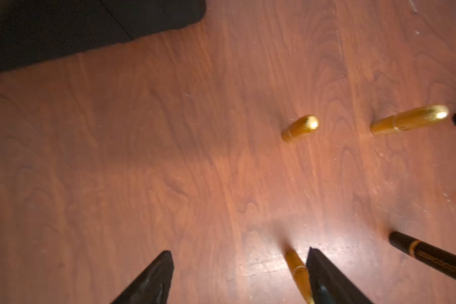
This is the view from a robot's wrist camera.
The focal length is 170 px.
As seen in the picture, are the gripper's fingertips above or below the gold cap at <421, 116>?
In the picture, the gripper's fingertips are below the gold cap at <421, 116>.

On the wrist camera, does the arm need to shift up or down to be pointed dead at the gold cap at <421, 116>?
Up, in the image.

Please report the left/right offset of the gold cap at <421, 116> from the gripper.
Estimate: 17.7 cm right.

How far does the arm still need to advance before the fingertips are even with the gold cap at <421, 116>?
Around 10.5 cm to go.

